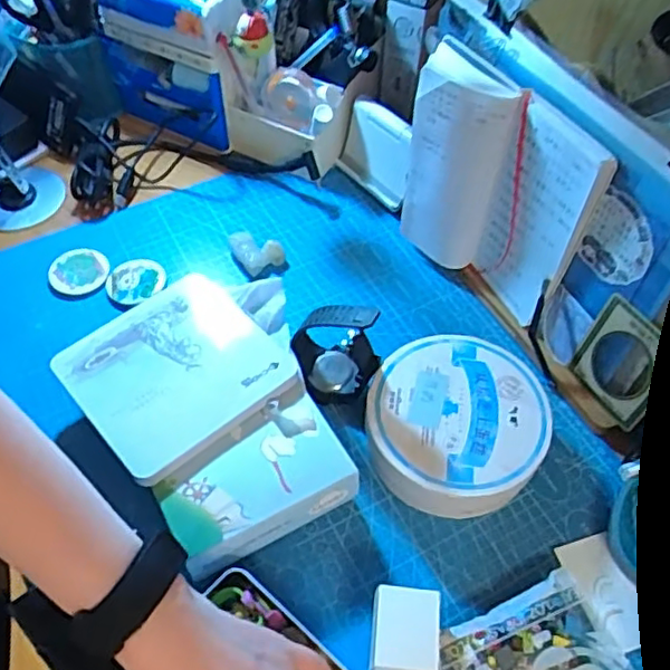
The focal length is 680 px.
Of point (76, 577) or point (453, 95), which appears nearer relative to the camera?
point (76, 577)

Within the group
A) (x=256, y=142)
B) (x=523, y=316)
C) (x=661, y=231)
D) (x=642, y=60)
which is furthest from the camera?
(x=256, y=142)

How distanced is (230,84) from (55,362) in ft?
1.23

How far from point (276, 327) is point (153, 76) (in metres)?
0.37

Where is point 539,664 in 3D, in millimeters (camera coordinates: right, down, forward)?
(137, 220, 450)

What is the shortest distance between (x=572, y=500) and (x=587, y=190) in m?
0.25

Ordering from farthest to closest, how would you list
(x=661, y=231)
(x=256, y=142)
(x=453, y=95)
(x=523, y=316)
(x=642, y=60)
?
(x=256, y=142), (x=642, y=60), (x=523, y=316), (x=453, y=95), (x=661, y=231)

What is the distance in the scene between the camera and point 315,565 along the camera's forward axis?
1.666 ft

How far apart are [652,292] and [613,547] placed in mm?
196

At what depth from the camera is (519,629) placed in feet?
1.51

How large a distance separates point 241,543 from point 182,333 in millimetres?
185

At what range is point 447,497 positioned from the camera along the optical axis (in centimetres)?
50.0

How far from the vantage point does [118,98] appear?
80.4 cm

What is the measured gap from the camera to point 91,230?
2.375 feet

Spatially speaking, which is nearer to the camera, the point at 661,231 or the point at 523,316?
the point at 661,231

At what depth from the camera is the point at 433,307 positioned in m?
0.67

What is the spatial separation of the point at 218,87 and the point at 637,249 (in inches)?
19.05

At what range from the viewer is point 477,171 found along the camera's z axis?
1.946 feet

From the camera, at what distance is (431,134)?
59.5 cm

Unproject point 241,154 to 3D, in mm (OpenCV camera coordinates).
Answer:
(-110, -212, 794)

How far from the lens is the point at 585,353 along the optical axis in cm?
58.6

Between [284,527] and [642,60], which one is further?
[642,60]

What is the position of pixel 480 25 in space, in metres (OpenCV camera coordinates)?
(0.124, -0.263, 0.574)
